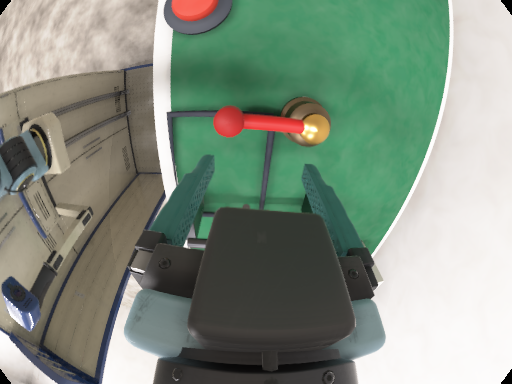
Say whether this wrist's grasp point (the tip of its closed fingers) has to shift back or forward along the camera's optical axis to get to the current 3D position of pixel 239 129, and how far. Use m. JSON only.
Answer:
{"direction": "forward", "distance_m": 0.140}

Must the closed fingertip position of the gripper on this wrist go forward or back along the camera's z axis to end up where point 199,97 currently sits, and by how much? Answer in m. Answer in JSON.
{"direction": "forward", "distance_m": 0.188}

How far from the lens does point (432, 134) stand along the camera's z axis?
0.42 meters

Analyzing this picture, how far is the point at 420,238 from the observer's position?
3.978 ft

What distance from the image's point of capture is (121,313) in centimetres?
296.0

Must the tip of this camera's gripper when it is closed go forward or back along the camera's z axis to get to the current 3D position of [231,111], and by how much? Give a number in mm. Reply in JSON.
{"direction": "forward", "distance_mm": 121}

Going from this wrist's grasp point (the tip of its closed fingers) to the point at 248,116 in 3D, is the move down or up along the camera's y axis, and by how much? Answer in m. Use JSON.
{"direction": "up", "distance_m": 0.109}

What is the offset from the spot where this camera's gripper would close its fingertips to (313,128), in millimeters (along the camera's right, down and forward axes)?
(101, -92, 148)

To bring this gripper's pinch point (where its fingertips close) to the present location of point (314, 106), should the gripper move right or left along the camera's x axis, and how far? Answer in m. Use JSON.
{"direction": "right", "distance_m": 0.111}

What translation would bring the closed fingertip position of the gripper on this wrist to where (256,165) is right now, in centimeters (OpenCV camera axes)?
(-0.2, -4.3, 29.0)

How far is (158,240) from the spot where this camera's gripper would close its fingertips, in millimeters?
114

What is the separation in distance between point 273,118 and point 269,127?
18mm

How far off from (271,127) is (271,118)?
1.6cm

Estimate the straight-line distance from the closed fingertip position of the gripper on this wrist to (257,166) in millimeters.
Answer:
294

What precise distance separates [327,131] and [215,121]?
0.669ft

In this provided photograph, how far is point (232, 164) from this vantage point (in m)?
0.45

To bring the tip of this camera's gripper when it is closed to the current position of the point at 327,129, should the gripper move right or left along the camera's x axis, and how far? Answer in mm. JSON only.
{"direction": "right", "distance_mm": 131}

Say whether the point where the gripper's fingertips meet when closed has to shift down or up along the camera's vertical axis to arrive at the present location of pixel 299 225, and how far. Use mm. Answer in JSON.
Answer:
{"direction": "down", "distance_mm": 31}

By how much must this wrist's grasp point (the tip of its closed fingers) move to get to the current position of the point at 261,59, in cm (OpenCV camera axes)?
(0.9, -25.0, 15.1)

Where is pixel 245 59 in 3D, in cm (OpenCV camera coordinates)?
(-2.1, -27.1, 31.7)
